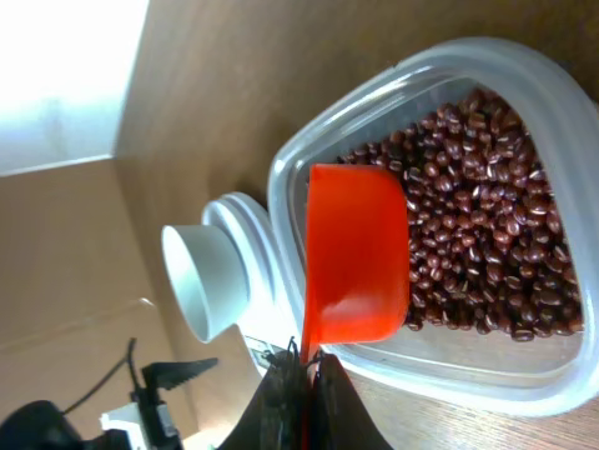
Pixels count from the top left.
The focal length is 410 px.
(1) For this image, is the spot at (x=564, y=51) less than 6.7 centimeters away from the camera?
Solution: no
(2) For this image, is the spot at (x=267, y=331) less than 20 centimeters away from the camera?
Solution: no
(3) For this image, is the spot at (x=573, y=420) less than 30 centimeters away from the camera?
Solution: yes
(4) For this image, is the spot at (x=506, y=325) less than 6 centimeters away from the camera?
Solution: no
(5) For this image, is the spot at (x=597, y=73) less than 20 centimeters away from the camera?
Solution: yes
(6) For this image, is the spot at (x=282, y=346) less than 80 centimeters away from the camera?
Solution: yes
